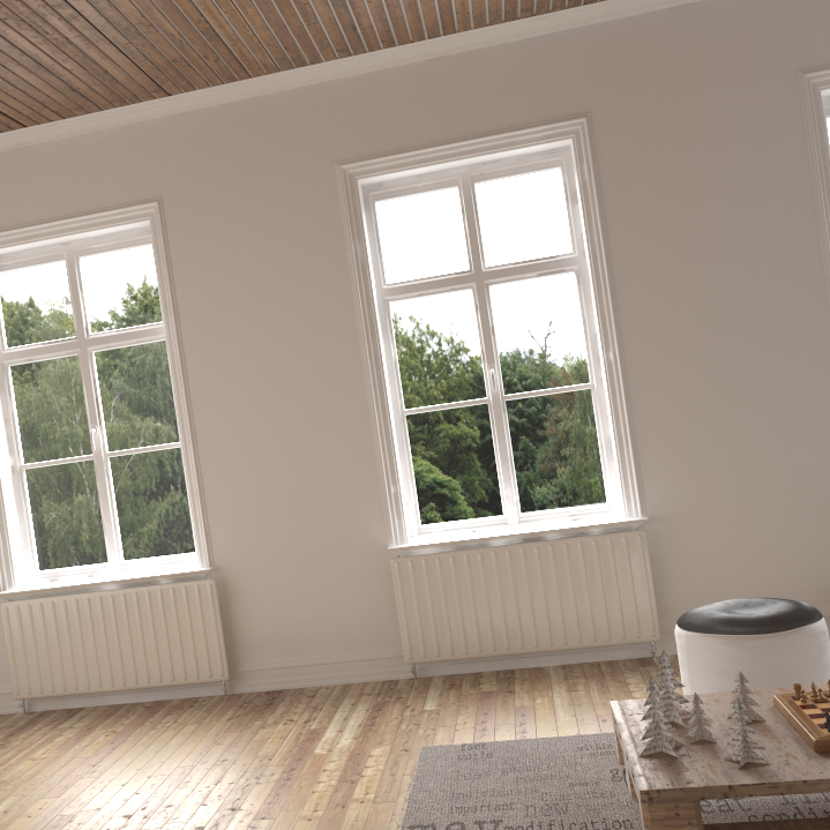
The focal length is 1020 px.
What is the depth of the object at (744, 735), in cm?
260.8
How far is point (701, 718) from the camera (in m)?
2.782
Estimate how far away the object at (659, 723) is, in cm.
276.9
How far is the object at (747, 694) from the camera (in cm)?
292.5
